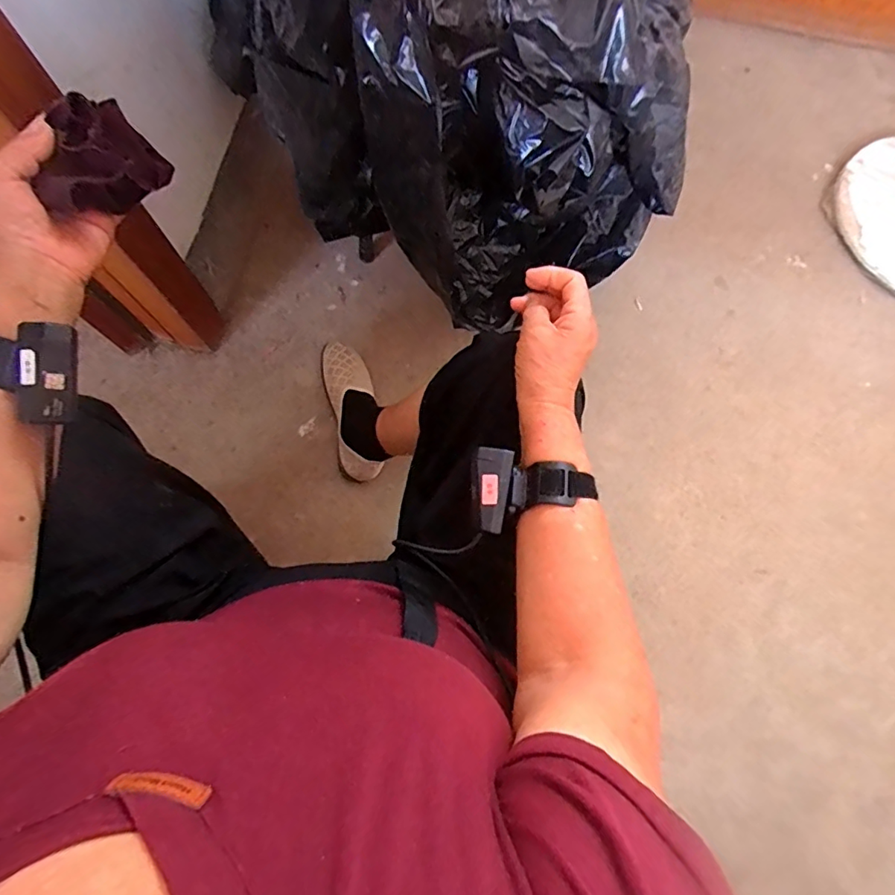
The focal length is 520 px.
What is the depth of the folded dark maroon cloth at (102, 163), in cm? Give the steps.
Opposite edges: (32, 176), (173, 176)
Real size ≈ 11.3 cm
Apparent size = 173 - 32 = 141 px
Distance from the camera = focal length * real size / apparent size = 520 * 11.3 / 141 = 41.7 cm
